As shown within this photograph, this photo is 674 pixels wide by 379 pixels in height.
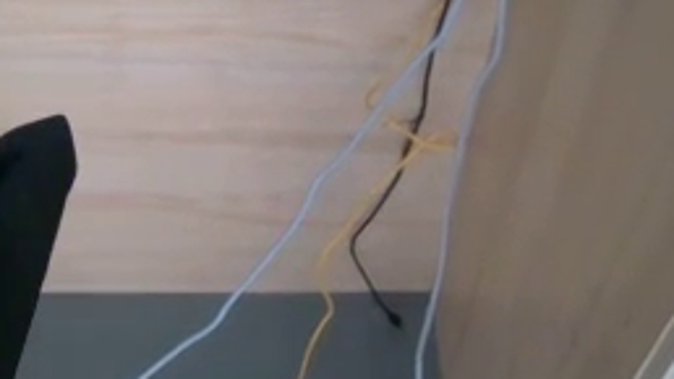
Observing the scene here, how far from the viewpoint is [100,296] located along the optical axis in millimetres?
1292

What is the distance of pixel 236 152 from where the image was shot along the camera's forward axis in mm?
1094

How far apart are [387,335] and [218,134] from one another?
1.315ft

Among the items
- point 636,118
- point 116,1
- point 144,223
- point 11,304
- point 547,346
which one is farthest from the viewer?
point 144,223

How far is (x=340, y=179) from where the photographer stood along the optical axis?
113.1 centimetres

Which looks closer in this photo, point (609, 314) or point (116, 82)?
point (609, 314)

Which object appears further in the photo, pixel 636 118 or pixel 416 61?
pixel 416 61

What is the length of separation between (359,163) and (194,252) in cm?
28.5

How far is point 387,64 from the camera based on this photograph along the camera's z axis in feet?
3.266

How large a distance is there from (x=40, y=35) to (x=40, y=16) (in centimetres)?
2.3

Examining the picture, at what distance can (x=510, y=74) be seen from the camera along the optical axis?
0.883 metres

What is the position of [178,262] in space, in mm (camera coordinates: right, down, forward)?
(-220, 104, 1252)

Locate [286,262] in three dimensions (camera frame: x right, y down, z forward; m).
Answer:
(-0.069, 0.104, 1.253)

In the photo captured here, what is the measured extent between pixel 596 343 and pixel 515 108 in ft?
0.936

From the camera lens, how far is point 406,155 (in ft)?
3.594

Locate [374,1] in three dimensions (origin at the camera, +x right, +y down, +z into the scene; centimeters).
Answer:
(4.2, -19.8, 93.3)

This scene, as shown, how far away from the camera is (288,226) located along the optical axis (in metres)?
1.195

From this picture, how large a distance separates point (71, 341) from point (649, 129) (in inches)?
36.12

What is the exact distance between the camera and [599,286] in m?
0.663

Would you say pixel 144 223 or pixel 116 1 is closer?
pixel 116 1

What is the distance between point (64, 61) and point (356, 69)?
326 mm

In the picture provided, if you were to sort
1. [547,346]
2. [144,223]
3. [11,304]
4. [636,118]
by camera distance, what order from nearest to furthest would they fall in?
[11,304]
[636,118]
[547,346]
[144,223]

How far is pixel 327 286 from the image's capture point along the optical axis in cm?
129.8
